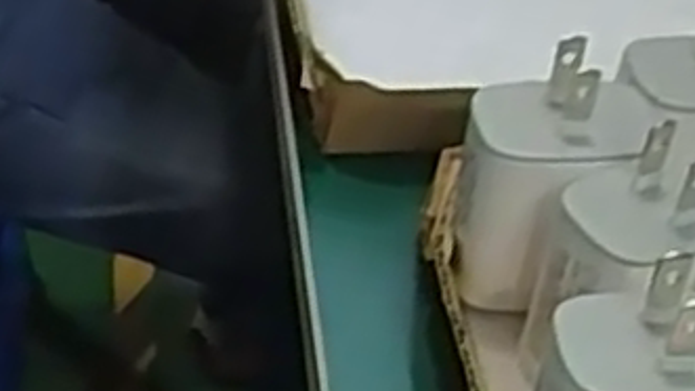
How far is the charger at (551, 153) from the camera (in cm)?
29.6
